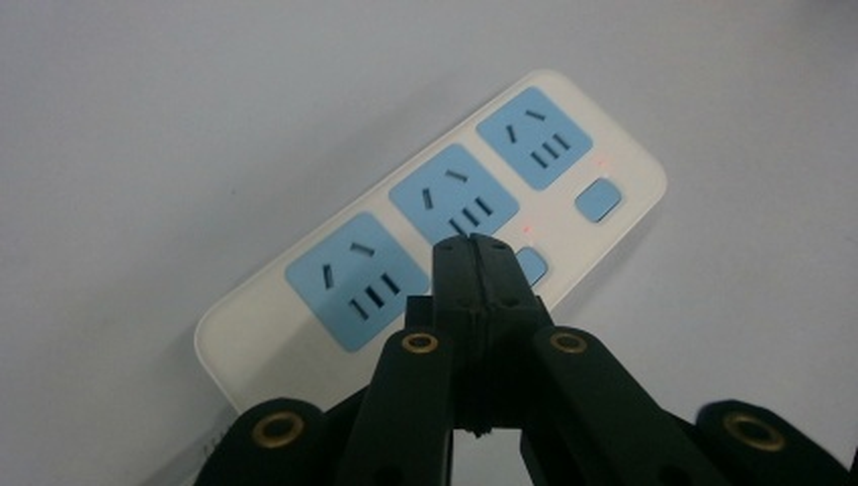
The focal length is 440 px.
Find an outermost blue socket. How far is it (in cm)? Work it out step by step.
Position in the image: (355, 276)
Edges: (324, 240), (392, 321)
Span in the image = √((392 - 324)² + (321 - 240)²) = 106 px
True span ≈ 3.4 cm
Depth = focal length · true span / span in the image = 440 · 3.4 / 106 = 14.1 cm
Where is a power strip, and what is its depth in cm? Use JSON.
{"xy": [537, 177], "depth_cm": 15.9}
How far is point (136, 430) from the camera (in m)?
0.146
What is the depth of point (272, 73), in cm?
19.5
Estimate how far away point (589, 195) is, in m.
0.160
